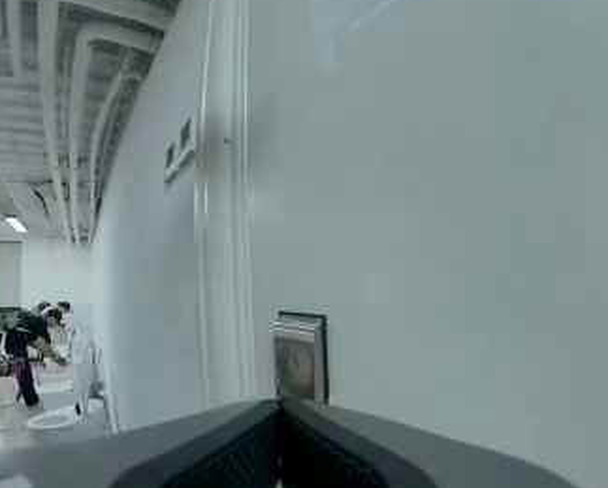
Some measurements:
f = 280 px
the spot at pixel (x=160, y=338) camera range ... 662 millimeters.
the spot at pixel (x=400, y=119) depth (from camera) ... 216 millimeters.
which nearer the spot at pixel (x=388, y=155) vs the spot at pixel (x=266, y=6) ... The spot at pixel (x=388, y=155).
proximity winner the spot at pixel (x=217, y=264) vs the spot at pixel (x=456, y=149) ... The spot at pixel (x=456, y=149).
